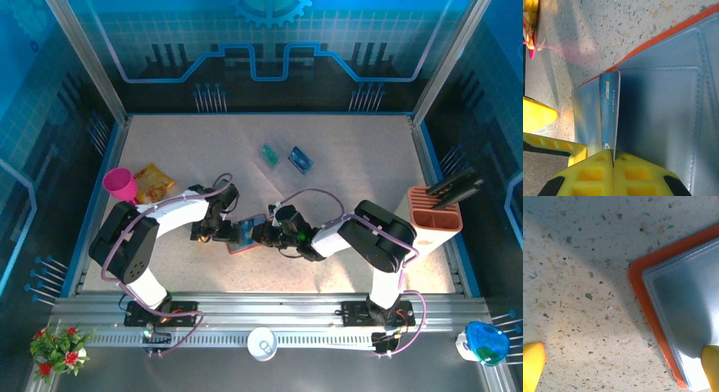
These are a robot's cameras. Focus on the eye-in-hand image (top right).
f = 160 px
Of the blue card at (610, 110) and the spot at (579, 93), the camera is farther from the spot at (579, 93).
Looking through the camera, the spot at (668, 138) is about 8 centimetres away.
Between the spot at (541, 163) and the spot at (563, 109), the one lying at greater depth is the spot at (563, 109).
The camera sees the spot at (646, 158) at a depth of 9 centimetres.
